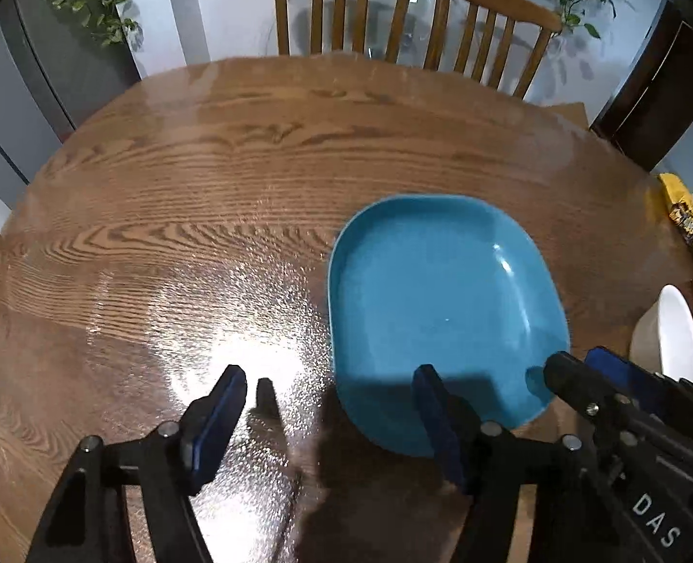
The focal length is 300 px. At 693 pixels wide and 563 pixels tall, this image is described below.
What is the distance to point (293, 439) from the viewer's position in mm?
121

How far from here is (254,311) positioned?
0.473 feet

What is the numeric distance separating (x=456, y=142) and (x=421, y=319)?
15.7cm

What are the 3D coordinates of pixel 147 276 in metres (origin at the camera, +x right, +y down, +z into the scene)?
(-0.117, -0.004, 0.147)

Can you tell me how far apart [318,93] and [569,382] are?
27.3cm

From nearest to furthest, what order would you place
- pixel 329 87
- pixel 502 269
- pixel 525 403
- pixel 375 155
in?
pixel 525 403
pixel 502 269
pixel 375 155
pixel 329 87

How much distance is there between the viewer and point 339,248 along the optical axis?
0.138 meters

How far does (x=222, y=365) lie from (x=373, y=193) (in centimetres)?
13.4

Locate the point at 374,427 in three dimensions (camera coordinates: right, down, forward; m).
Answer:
(0.012, 0.061, 0.112)

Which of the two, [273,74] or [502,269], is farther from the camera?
[273,74]

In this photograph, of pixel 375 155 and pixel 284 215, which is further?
pixel 375 155

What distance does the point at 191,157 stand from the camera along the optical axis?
0.186 metres

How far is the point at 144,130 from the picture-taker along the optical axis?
20.1cm

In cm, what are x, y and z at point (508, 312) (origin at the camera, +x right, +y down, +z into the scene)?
(9.3, 1.7, 15.2)

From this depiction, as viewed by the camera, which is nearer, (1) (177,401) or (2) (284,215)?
(1) (177,401)

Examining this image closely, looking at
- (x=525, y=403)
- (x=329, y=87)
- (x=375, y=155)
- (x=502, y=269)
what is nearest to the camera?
(x=525, y=403)

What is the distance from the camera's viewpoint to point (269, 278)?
0.153 metres

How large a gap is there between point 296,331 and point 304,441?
0.176ft

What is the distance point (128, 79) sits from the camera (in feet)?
2.238

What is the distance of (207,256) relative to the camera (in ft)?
0.508

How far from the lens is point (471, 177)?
19.6 cm

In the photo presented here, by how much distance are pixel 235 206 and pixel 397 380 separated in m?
0.136

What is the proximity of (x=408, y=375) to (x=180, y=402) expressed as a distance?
0.115m
